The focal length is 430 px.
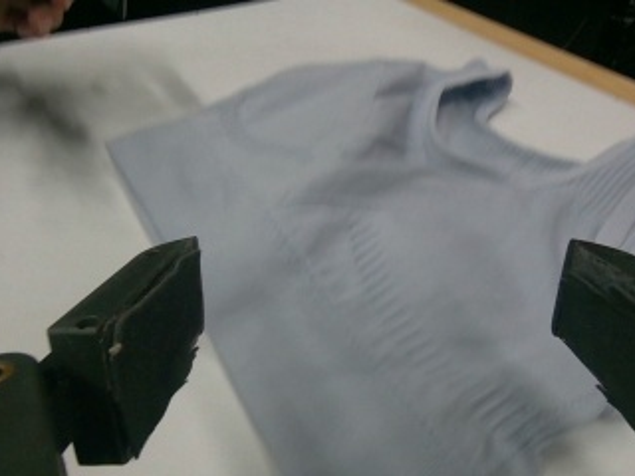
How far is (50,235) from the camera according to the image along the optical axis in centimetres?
26.1

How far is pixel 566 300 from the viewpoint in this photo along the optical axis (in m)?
0.088

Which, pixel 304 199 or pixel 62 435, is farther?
pixel 304 199

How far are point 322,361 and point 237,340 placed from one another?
0.044 metres

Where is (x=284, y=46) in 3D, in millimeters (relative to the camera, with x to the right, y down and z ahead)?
(-35, -206, 463)

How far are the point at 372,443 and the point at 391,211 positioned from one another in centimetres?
12.6

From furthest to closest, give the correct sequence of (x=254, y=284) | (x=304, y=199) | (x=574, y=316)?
1. (x=304, y=199)
2. (x=254, y=284)
3. (x=574, y=316)

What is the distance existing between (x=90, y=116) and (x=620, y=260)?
38.6 cm

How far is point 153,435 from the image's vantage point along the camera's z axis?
178 millimetres

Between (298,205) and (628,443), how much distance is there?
0.194 metres

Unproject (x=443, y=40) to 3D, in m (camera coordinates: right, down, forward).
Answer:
(0.143, -0.224, 0.481)

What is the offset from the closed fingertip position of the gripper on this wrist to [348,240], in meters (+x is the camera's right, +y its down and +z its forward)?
(0.003, -0.005, 0.122)

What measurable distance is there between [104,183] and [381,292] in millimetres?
204

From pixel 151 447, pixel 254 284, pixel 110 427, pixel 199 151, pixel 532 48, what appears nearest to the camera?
pixel 110 427

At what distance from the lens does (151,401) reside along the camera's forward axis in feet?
0.242

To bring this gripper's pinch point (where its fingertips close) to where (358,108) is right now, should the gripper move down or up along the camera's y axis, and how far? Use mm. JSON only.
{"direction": "up", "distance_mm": 97}

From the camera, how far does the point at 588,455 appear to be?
17.0cm

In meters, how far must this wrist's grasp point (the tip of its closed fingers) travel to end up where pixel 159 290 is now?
0.054

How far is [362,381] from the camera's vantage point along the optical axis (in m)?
0.186

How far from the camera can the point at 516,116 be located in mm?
362

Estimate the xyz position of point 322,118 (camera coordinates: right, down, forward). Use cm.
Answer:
(0.4, -8.4, 30.1)

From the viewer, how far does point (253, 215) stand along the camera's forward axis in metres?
0.269

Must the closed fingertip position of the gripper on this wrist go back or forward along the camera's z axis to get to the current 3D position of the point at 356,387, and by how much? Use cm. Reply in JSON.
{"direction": "forward", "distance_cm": 7.3}

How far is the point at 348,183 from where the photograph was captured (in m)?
0.256

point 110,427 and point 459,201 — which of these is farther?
point 459,201

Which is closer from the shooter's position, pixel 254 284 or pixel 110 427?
pixel 110 427

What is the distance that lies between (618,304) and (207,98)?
1.205 ft
